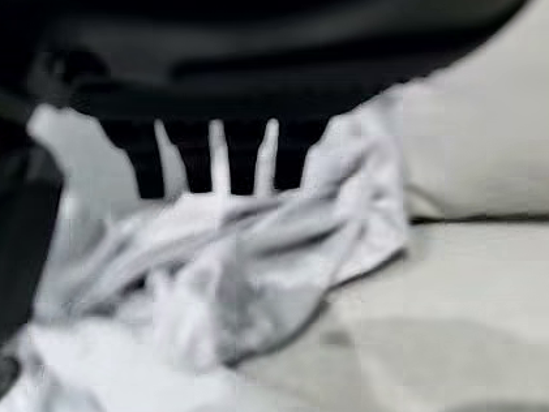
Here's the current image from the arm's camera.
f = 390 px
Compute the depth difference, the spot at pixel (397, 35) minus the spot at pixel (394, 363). -17.0 cm
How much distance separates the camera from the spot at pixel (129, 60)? 6.1 cm
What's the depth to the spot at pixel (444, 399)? 21.2 cm
